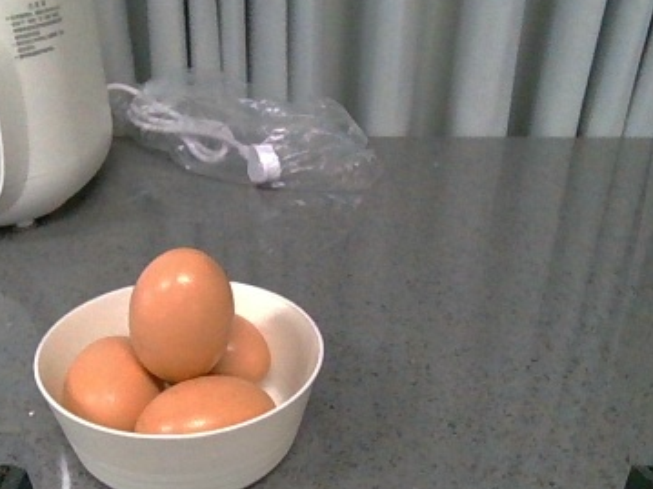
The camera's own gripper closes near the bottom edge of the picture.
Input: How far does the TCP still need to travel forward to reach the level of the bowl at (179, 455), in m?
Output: 0.124
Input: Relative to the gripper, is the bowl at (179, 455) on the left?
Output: Yes.
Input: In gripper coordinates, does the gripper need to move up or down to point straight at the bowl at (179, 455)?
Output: down
